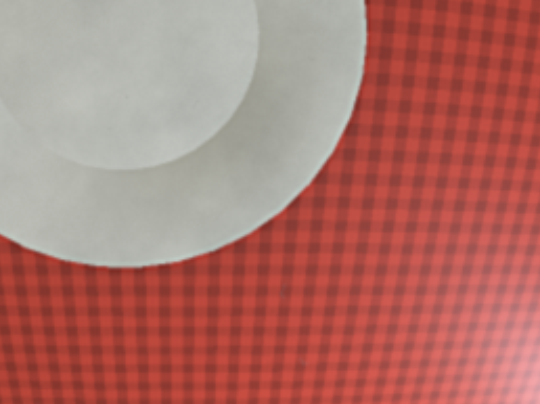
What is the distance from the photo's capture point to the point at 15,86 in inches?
11.26

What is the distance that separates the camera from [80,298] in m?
0.338

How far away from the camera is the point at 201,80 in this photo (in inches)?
11.72

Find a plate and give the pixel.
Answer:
(124, 30)

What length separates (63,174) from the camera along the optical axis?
303 mm

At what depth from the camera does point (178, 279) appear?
1.120 feet
